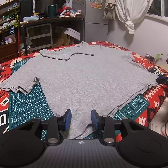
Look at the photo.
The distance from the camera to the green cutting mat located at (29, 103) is 18.4 cm.
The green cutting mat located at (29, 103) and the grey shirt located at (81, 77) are 15.1 cm apart.
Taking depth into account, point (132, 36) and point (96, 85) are 152.8 cm apart.
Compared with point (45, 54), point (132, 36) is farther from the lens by 89.1 cm.
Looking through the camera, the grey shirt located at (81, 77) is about 26.6 cm away.
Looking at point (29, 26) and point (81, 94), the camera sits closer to point (81, 94).
